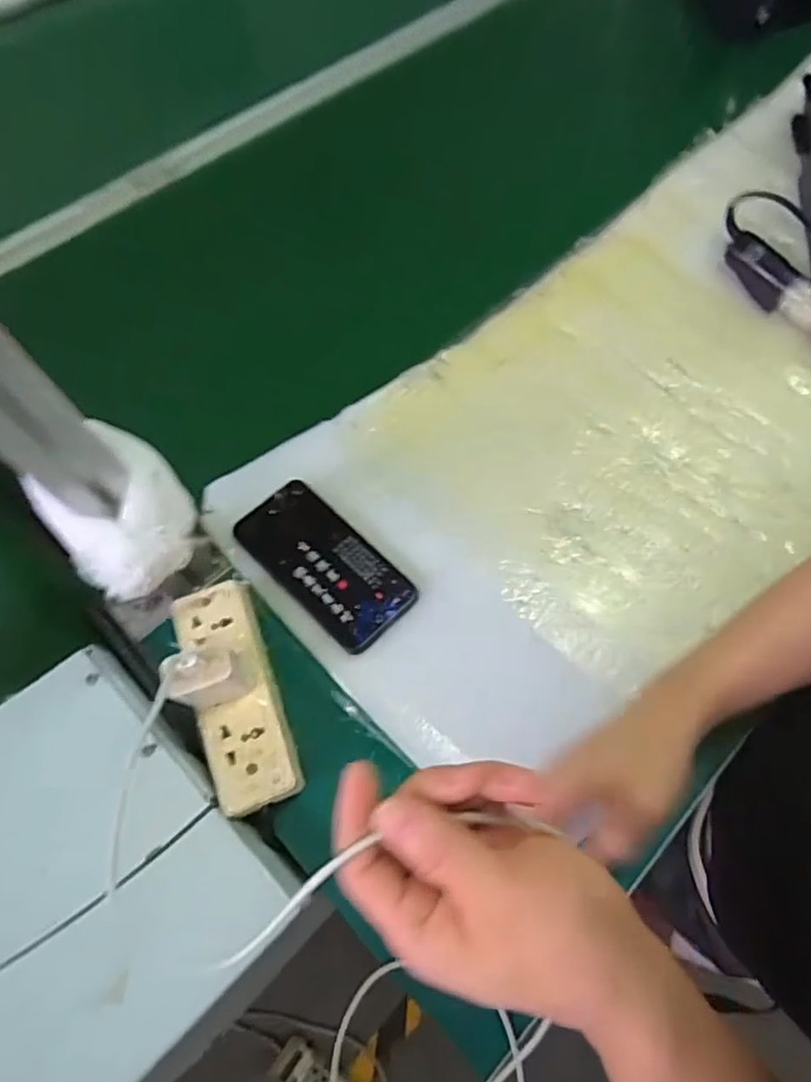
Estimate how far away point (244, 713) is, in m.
0.447
